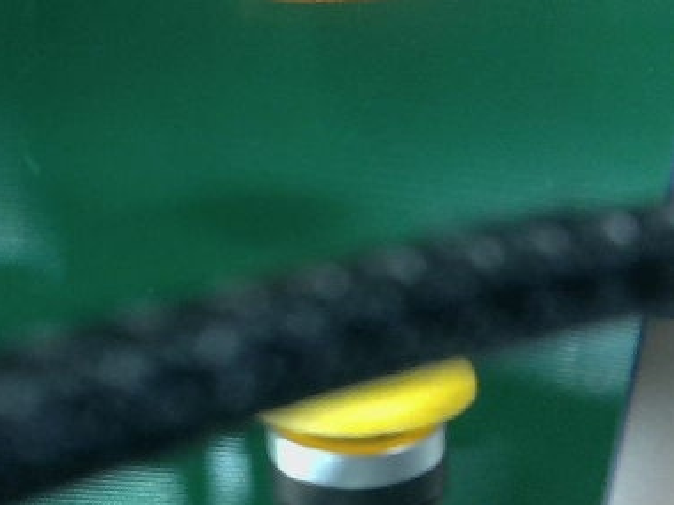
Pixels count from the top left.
closer one? pixel (437, 415) / pixel (57, 385)
A: pixel (57, 385)
B: pixel (437, 415)
Answer:
A
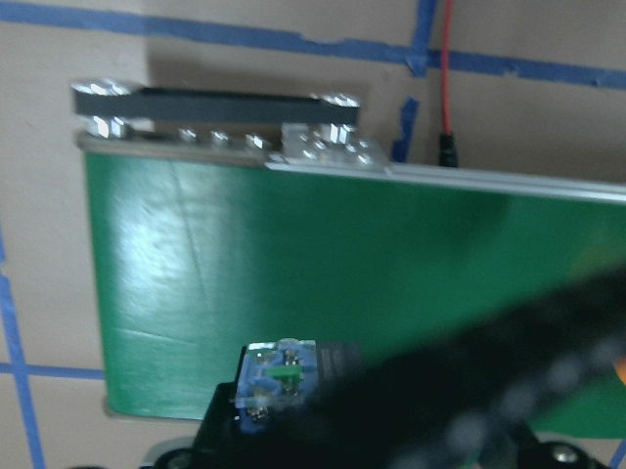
closer one? pixel (598, 425) / pixel (228, 243)
A: pixel (228, 243)
B: pixel (598, 425)
Answer:
A
